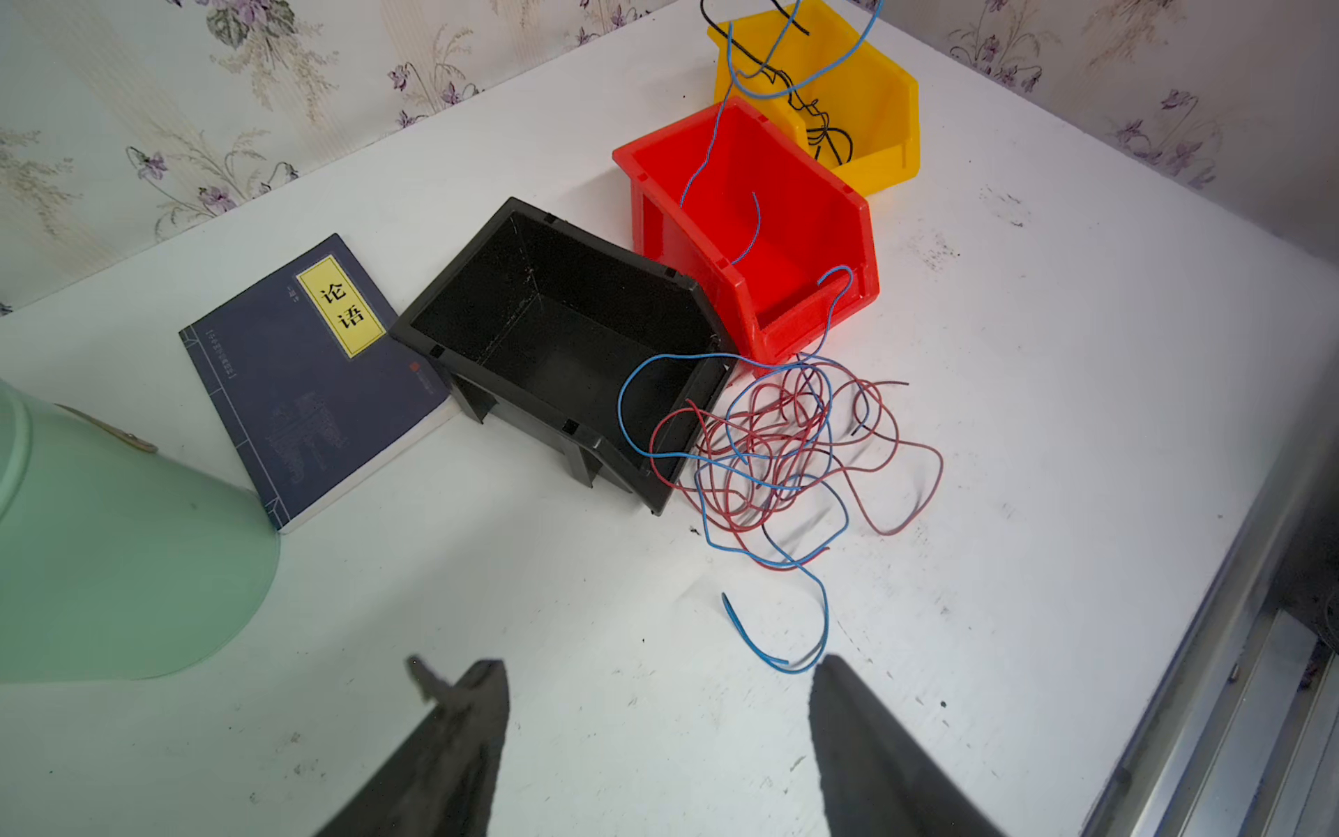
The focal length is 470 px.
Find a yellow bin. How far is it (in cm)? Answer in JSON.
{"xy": [867, 97], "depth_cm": 41.8}
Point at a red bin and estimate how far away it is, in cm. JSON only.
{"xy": [769, 298], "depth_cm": 38.0}
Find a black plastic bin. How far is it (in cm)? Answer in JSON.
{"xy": [546, 312], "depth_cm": 36.4}
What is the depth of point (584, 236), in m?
0.300
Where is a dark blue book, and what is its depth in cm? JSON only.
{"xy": [328, 396], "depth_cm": 32.2}
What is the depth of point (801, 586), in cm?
28.7
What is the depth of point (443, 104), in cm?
48.8
